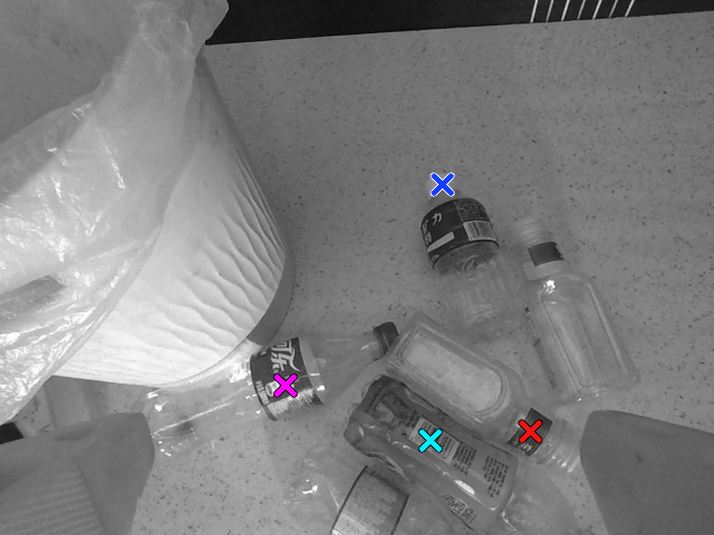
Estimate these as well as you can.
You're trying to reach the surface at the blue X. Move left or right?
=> Right, as far as I can tell.
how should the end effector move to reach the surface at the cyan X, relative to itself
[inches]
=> Move the gripper 2.0 inches right, 7.2 inches down and 6.5 inches forward.
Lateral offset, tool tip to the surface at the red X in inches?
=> Looks like 5.0 inches right.
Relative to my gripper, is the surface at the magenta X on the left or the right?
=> Left, judging by the image.
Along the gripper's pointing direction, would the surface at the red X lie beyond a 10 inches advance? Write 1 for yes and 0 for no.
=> 0
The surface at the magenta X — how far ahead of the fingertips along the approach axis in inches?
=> 8.1 inches in the pointing direction.
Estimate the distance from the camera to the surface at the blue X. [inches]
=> The depth is 16.2 inches.
